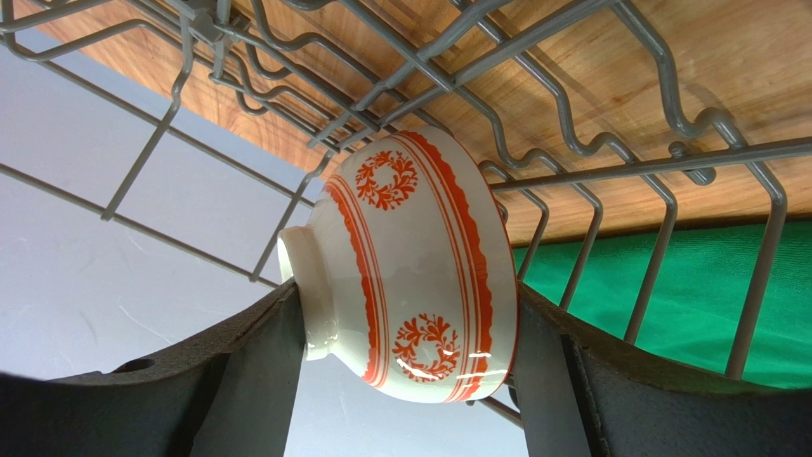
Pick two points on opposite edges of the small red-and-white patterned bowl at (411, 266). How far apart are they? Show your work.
Actual size ≈ 8.2 cm
Edges: (373, 142), (422, 402)
Size in pixels = √((422 - 373)² + (402 - 142)²) = 265 px
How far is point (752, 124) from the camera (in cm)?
9.6
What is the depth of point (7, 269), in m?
0.322
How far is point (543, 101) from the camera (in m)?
0.122
